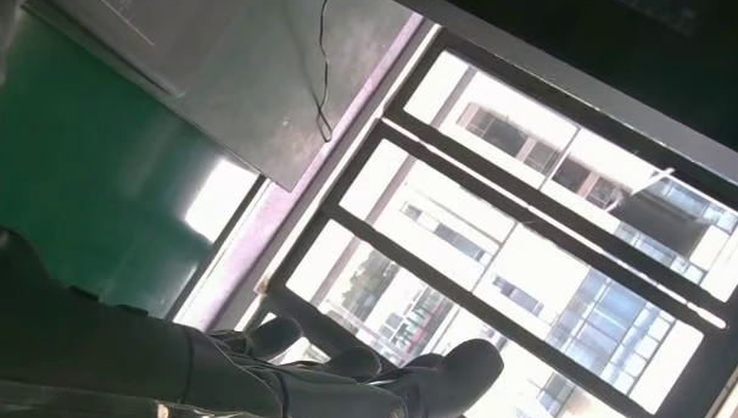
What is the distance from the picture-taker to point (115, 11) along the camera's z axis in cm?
34.6

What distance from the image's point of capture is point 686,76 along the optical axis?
33.2cm

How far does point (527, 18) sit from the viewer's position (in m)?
0.364

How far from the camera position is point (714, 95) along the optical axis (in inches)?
12.87

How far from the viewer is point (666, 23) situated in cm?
34.1

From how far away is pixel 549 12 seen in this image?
1.183 feet

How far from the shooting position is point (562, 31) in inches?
14.05

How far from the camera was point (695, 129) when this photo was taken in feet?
1.070
